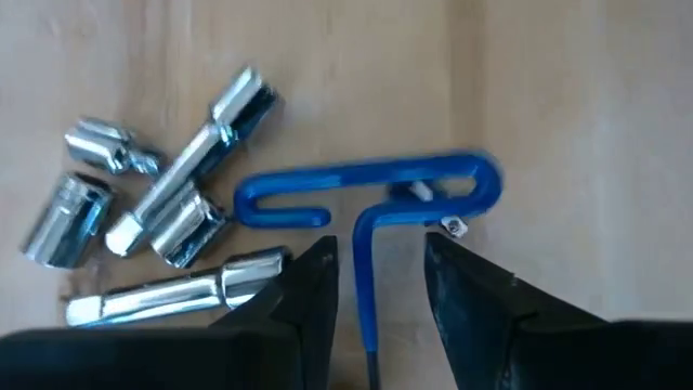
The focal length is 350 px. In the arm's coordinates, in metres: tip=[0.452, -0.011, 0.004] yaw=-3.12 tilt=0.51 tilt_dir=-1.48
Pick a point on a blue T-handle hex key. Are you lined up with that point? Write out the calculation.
Blue T-handle hex key: at (460, 164)
Where the gripper would land: (378, 253)
Gap right in the picture: about 0.024 m
Gap up in the picture: about 0.026 m
Picture right, in the arm's axes = (cos(yaw), sin(yaw)) = (cos(-3.12), sin(-3.12)) = (-1.000, -0.022)
Picture up, in the arm's axes = (-sin(yaw), cos(yaw)) = (0.022, -1.000)
Move = gap right * picture right + gap up * picture up = 0.024 * (-1.000, -0.022) + 0.026 * (0.022, -1.000) = (-0.023, -0.027) m
Goal = tip + move = (0.452, -0.011) + (-0.023, -0.027) = (0.429, -0.038) m
Distance to move = sqrt((-0.023)^2 + (-0.027)^2) = 0.035 m
Lined up (within 0.02 m)? 0.035 >= 0.02, so no
